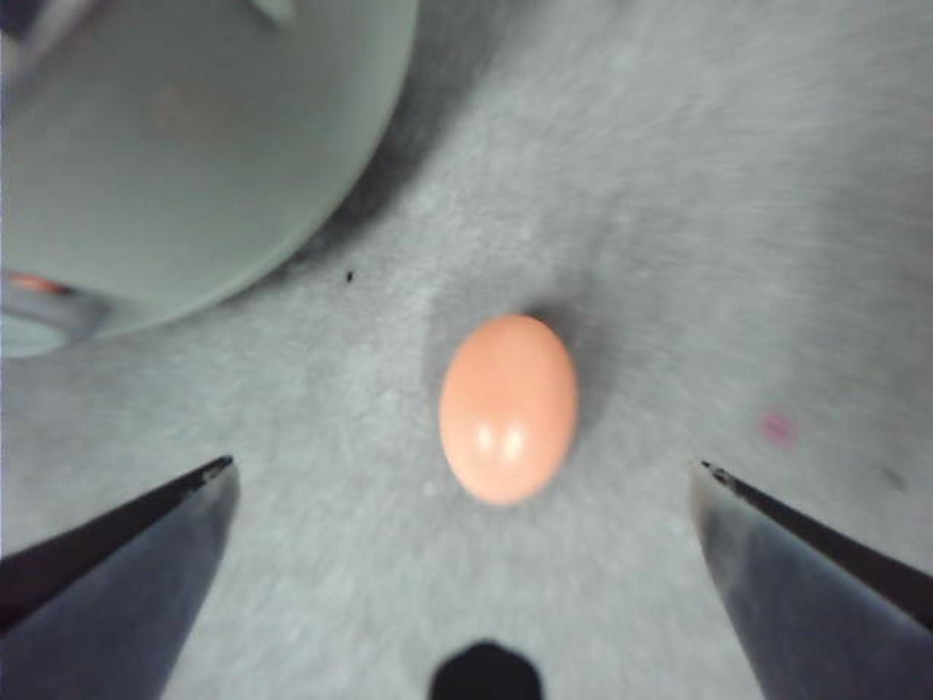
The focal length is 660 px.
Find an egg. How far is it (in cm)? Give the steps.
Location: (506, 416)
Edges: (508, 315), (508, 503)
Size in the image = 503 − 315 = 188 px
True size ≈ 5.9 cm
Depth = focal length × true size ÷ size in the image = 660 × 5.9 ÷ 188 = 20.7 cm
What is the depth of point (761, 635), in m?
0.110
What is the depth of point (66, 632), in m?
0.081
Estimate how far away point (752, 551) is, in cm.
11.2
